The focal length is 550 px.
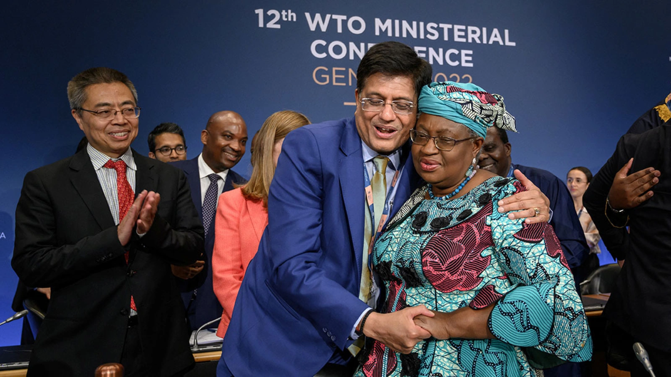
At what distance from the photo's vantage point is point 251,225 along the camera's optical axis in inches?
117

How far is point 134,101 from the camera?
8.75ft

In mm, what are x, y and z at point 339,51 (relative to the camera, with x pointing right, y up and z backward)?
(41, 1289, -5195)

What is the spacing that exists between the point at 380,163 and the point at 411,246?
1.32 ft

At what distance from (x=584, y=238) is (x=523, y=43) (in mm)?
3387

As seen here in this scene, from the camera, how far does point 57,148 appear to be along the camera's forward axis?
4660 millimetres

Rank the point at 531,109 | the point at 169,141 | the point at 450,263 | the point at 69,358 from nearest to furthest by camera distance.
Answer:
the point at 450,263, the point at 69,358, the point at 169,141, the point at 531,109

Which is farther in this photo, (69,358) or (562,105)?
(562,105)

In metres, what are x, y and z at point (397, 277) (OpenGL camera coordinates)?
(0.20, -0.28, -1.74)

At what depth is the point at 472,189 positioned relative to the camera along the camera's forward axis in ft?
5.76

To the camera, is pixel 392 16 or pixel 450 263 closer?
pixel 450 263

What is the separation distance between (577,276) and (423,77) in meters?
1.86

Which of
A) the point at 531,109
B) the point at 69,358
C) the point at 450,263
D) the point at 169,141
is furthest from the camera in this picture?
the point at 531,109

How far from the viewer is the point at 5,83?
453cm

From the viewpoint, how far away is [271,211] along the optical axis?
1.85 metres

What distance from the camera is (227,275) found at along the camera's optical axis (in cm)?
295

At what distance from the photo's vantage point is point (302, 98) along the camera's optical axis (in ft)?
16.9

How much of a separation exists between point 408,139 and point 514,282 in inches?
25.4

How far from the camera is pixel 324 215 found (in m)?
1.85

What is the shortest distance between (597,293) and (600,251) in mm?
1422

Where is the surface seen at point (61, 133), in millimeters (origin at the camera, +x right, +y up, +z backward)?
(-2304, 464, -4660)

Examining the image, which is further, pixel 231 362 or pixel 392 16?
pixel 392 16

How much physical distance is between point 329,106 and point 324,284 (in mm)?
3724
